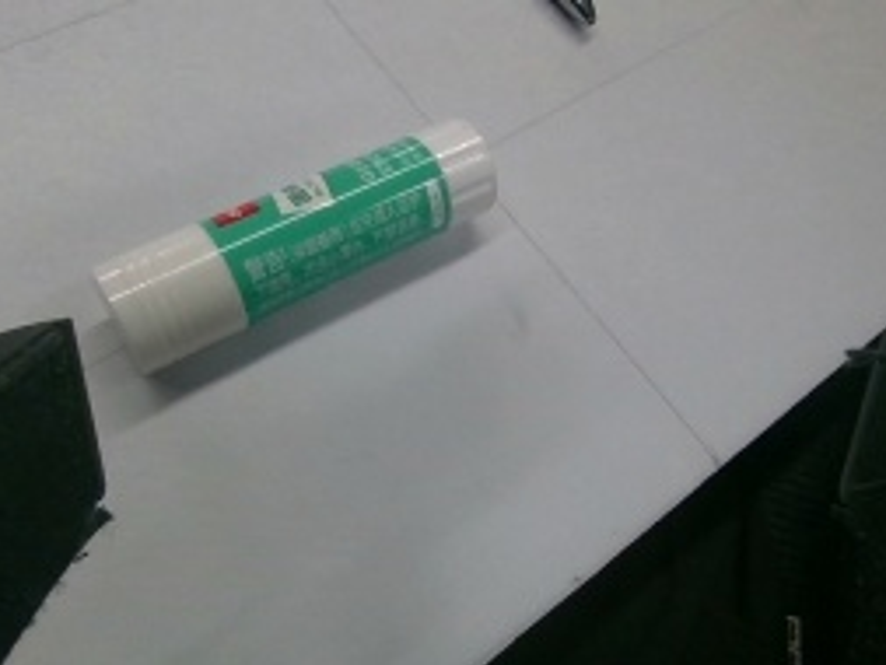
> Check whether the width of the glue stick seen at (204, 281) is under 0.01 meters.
No
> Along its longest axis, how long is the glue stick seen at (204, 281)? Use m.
0.093 meters
